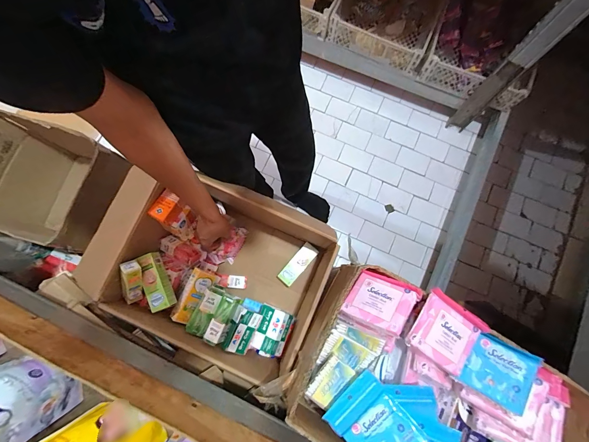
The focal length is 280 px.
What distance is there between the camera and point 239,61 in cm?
36.1

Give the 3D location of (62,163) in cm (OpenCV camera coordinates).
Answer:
(-82.3, -20.6, 100.5)

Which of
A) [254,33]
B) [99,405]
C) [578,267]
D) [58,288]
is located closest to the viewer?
[254,33]

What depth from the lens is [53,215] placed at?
990mm

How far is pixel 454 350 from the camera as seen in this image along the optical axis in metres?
0.42

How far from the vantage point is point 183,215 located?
63.1 centimetres

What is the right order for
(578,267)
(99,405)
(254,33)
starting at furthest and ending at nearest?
(578,267)
(99,405)
(254,33)

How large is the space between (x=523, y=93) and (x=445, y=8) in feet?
1.64

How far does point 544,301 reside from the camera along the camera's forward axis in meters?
1.20

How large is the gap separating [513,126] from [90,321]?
1.77 m

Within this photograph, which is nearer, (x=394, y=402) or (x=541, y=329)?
(x=394, y=402)

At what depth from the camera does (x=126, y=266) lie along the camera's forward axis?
55.2cm

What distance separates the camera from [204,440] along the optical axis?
14.43 inches

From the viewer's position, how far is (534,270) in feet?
4.00

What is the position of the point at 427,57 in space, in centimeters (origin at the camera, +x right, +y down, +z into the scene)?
(53.9, -66.3, 114.8)

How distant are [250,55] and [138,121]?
16.5 cm

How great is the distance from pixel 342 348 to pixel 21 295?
0.54 meters

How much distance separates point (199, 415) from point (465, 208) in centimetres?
123.3

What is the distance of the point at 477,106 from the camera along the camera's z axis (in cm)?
115.5

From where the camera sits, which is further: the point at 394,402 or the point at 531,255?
the point at 531,255

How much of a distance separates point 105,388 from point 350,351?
34.3 cm

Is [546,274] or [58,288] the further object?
[546,274]

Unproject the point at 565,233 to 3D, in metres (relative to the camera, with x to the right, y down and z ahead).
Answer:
(1.194, 0.054, 1.248)
